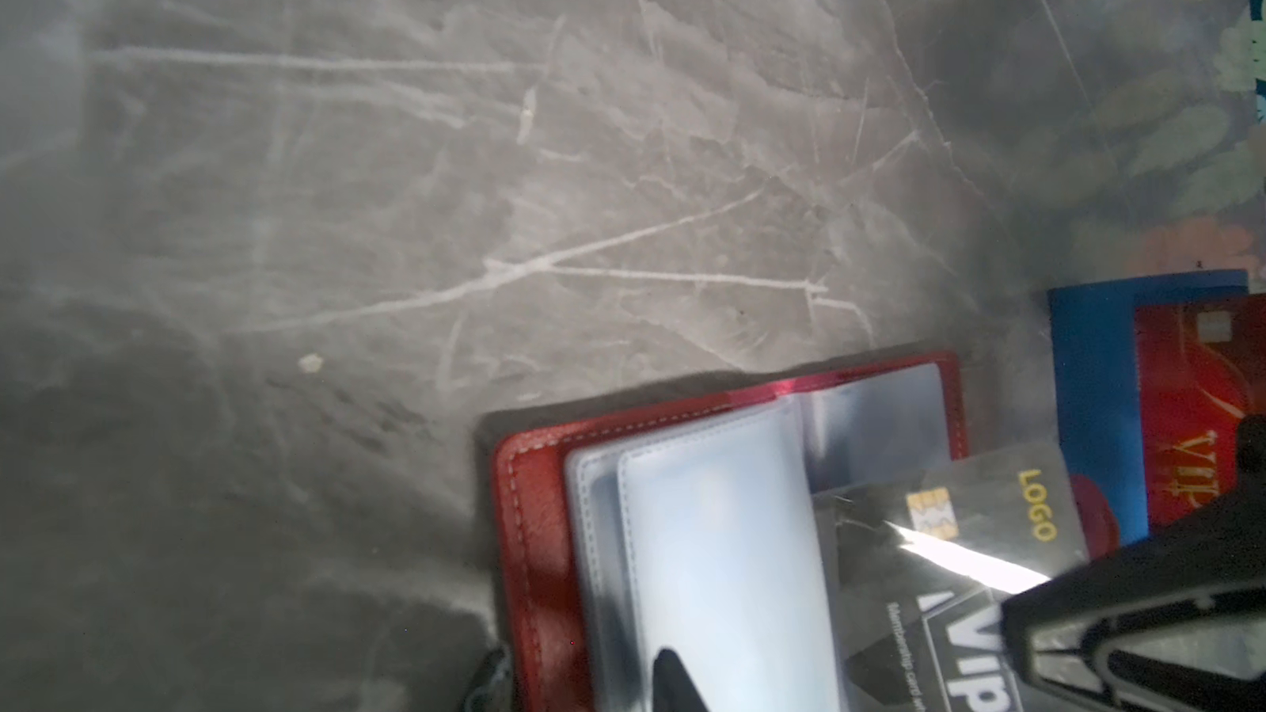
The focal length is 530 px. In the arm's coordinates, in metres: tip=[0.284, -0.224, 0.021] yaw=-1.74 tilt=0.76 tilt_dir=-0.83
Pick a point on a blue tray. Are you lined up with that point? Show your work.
Blue tray: pixel (1096, 391)
Going straight down, the gripper lands at: (583, 663)
Offset right in the image ≈ 0.228 m
Offset up in the image ≈ 0.055 m
Image right, in the arm's axes = (cos(yaw), sin(yaw)) = (cos(-1.74), sin(-1.74)) = (-0.168, -0.986)
Image up, in the arm's axes = (-sin(yaw), cos(yaw)) = (0.986, -0.168)
Move = offset right × image right + offset up × image up = 0.228 × (-0.168, -0.986) + 0.055 × (0.986, -0.168) = (0.016, -0.234) m
Goal = tip + move = (0.284, -0.224) + (0.016, -0.234) = (0.300, -0.458) m
Distance to move = √(0.016² + (-0.234)²) = 0.235 m
Lined up (within 0.02 m)? 0.235 ≥ 0.02, so no
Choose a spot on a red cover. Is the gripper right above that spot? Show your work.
Red cover: pixel (536, 540)
Going straight down, the gripper lands at: (583, 663)
Offset right in the image ≈ -0.010 m
Offset up in the image ≈ 0.022 m
Image right, in the arm's axes = (cos(yaw), sin(yaw)) = (cos(-1.74), sin(-1.74)) = (-0.168, -0.986)
Image up, in the arm's axes = (-sin(yaw), cos(yaw)) = (0.986, -0.168)
Move = offset right × image right + offset up × image up = -0.010 × (-0.168, -0.986) + 0.022 × (0.986, -0.168) = (0.023, 0.006) m
Goal = tip + move = (0.284, -0.224) + (0.023, 0.006) = (0.307, -0.218) m
Distance to move = √(0.023² + 0.006²) = 0.024 m
Lined up (within 0.02 m)? 0.024 ≥ 0.02, so no
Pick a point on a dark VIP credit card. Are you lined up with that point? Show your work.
Dark VIP credit card: pixel (949, 638)
Going straight down, the gripper lands at: (583, 663)
Offset right in the image ≈ 0.085 m
Offset up in the image ≈ -0.005 m (measured parallel to the ground, though from here the point appears above the landing spot)
Image right, in the arm's axes = (cos(yaw), sin(yaw)) = (cos(-1.74), sin(-1.74)) = (-0.168, -0.986)
Image up, in the arm's axes = (-sin(yaw), cos(yaw)) = (0.986, -0.168)
Move = offset right × image right + offset up × image up = 0.085 × (-0.168, -0.986) + (-0.005) × (0.986, -0.168) = (-0.019, -0.083) m
Goal = tip + move = (0.284, -0.224) + (-0.019, -0.083) = (0.265, -0.307) m
Distance to move = √((-0.019)² + (-0.083)²) = 0.085 m
Lined up (within 0.02 m)? 0.085 ≥ 0.02, so no
